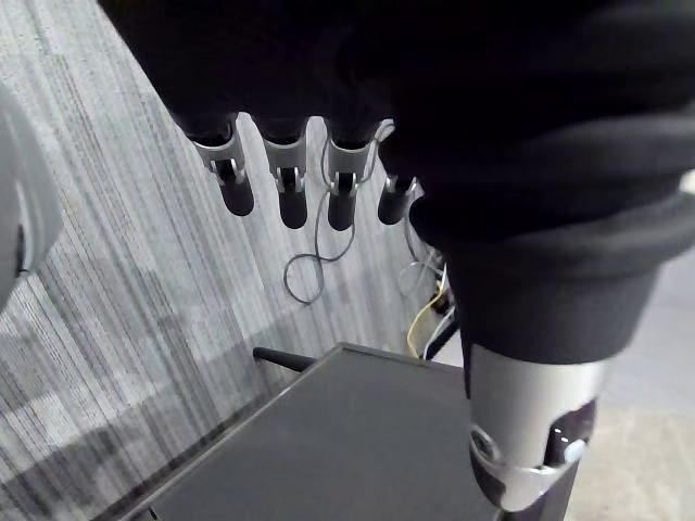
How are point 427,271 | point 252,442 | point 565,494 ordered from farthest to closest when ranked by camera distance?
point 427,271, point 252,442, point 565,494

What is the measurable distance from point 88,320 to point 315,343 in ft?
1.689

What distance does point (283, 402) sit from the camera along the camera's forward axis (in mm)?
498

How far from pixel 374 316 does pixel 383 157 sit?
3.472 feet

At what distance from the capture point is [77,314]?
20.25 inches

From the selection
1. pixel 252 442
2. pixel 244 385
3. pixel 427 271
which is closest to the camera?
pixel 252 442

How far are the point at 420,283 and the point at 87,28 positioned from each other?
118.0 centimetres

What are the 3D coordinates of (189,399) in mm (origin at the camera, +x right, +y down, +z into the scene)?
(-333, 265, 654)

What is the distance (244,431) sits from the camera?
0.458 metres

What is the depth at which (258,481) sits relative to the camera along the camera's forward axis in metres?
0.372

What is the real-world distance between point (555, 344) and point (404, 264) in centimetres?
119.6

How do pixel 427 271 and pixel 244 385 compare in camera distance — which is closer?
pixel 244 385

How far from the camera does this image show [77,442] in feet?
1.706

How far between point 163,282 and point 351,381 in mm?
398

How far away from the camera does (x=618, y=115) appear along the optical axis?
4.2cm

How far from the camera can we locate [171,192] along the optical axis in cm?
61.5

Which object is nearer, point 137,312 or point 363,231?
point 137,312

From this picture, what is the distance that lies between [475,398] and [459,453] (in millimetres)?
316

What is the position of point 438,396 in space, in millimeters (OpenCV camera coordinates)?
(112, 172, 433)

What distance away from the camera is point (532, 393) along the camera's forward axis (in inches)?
2.83

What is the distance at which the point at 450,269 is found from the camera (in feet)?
0.231

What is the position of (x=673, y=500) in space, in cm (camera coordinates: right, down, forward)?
(25.9, 18.8, 25.0)

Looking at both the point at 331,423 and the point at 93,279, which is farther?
the point at 93,279
